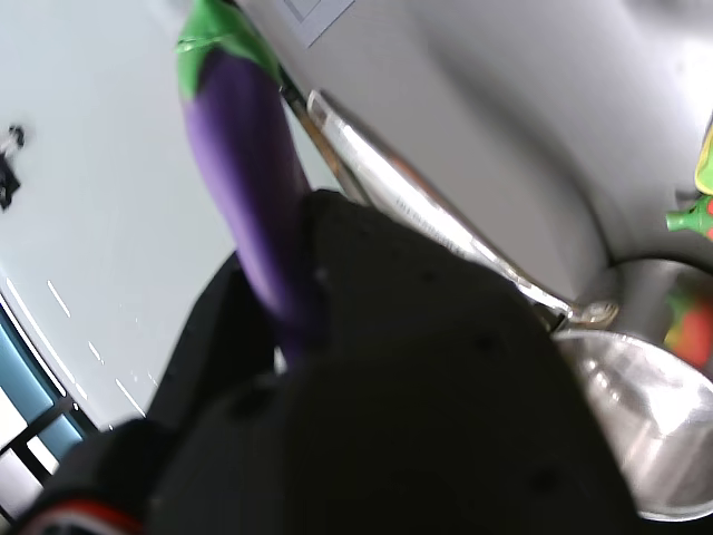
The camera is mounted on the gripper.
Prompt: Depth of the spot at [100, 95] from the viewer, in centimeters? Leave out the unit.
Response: 42.8

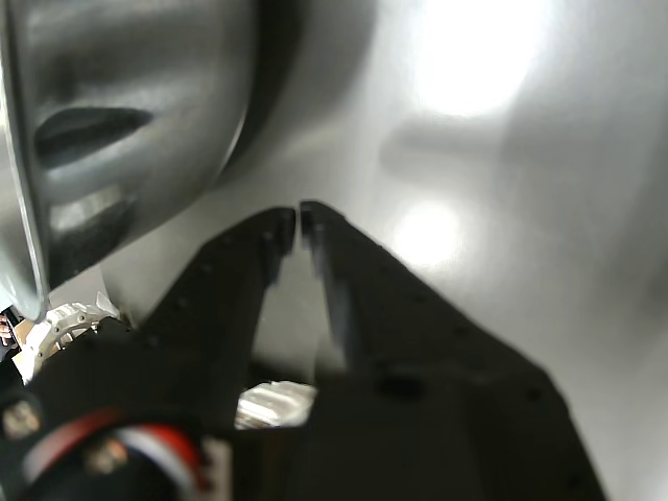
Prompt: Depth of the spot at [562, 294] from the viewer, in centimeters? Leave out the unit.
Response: 13.0

